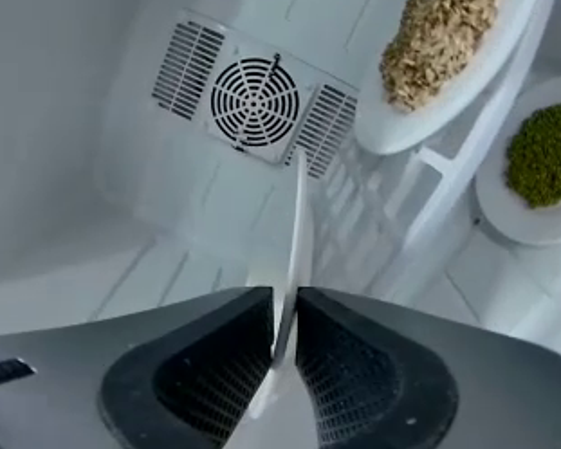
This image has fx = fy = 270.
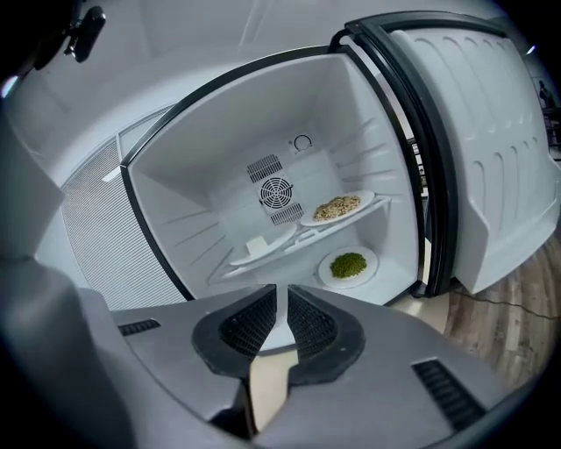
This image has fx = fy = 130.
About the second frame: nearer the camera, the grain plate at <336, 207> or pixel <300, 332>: pixel <300, 332>
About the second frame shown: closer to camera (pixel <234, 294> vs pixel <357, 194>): pixel <234, 294>
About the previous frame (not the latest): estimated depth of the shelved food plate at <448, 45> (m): 0.085
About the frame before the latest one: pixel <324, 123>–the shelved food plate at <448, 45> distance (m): 0.156
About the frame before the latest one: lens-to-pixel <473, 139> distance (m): 0.083
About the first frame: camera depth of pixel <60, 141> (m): 0.183
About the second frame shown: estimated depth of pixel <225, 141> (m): 0.223
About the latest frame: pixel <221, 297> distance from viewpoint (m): 0.076
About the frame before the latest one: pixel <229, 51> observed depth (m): 0.204
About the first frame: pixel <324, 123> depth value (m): 0.236
